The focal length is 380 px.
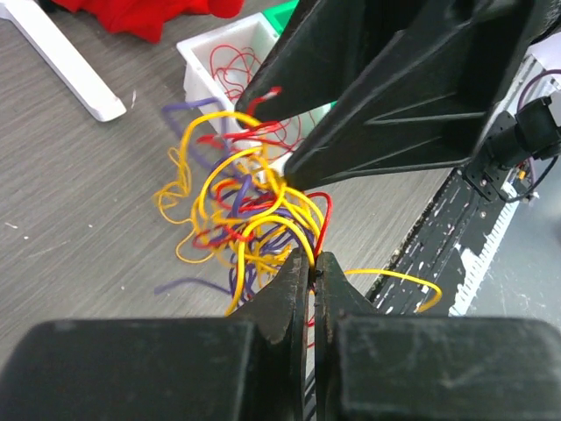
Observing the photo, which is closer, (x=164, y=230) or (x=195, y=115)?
(x=164, y=230)

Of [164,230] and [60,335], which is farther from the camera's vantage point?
[164,230]

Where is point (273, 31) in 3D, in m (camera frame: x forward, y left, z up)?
(0.464, 0.008, 0.219)

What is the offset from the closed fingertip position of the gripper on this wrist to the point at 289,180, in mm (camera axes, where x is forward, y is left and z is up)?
(-9, 8, 30)

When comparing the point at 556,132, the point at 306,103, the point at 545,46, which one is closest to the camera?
the point at 306,103

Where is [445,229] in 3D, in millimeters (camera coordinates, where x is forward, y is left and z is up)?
(559, -254, -29)

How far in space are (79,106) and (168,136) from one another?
9.9 cm

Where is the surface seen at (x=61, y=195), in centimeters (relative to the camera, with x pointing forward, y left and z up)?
(41.4, 22.6, 1.6)

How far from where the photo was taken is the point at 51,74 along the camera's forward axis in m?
0.447

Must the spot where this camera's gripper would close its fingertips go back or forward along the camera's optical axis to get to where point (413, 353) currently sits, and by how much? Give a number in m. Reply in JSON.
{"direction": "back", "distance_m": 0.117}

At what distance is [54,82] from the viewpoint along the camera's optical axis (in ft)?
1.460

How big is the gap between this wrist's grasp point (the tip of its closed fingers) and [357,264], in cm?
36.3

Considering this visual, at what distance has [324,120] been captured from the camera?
13.6 cm

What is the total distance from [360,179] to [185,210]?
245mm

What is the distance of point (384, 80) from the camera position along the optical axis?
12.5 centimetres

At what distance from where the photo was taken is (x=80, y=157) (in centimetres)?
43.0

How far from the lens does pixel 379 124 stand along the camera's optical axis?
0.138 meters

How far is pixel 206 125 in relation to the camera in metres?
0.485

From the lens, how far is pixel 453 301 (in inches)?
20.57

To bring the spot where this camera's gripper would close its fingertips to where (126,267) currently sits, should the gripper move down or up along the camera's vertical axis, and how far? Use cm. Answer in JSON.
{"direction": "down", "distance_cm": 4.1}

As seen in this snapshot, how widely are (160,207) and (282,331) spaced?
39.4 cm

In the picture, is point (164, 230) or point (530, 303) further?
point (530, 303)

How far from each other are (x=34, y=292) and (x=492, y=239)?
2.000 feet

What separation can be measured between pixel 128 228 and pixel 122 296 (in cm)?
7.2

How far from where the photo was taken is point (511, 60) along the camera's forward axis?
0.123m

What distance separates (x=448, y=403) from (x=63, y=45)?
52.1 cm

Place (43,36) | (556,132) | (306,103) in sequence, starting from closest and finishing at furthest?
(306,103)
(43,36)
(556,132)
